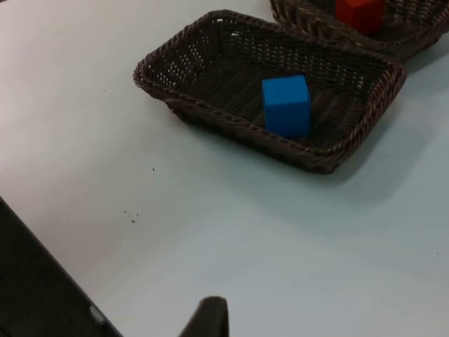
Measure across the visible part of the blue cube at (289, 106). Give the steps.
Physical span ≈ 5.0 cm
Edge pixels: (264, 109), (309, 105)
Span in pixels = sqrt((309 - 264)^2 + (109 - 105)^2) = 45 px
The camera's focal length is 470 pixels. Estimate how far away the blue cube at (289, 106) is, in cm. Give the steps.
Distance = focal length * physical span / span in pixels = 470 * 5.0 / 45 = 52.2 cm
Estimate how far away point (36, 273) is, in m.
1.389
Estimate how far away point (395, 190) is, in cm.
51.6
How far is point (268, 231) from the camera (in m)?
0.488
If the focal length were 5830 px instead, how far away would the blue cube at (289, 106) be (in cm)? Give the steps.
Distance = focal length * physical span / span in pixels = 5830 * 5.0 / 45 = 647.8 cm
